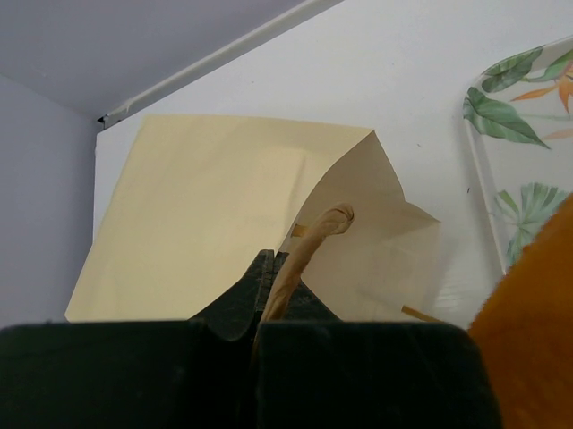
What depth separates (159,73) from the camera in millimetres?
533

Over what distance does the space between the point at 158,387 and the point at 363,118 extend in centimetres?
35.3

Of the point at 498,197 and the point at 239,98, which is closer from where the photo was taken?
the point at 498,197

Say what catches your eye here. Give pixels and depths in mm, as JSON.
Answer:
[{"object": "white leaf-patterned tray", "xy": [519, 117], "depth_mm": 284}]

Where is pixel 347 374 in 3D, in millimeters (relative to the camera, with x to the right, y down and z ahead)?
(5, 14, 31)

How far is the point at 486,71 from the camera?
290 millimetres

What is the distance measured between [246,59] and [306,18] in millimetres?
90

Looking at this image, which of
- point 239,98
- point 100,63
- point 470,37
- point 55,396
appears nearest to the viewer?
point 55,396

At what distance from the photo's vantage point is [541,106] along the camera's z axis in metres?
0.28

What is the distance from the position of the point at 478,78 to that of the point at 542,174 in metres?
0.10

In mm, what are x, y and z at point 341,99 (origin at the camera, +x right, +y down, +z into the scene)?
(56, -127, 370)

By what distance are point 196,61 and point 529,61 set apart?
42.1cm

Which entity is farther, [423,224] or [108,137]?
[108,137]

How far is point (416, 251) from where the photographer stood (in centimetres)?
28.7

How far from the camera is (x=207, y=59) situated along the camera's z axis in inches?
19.93

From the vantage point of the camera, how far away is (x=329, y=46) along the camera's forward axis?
0.39 metres

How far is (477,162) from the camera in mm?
286

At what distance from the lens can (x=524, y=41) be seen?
29.7 centimetres
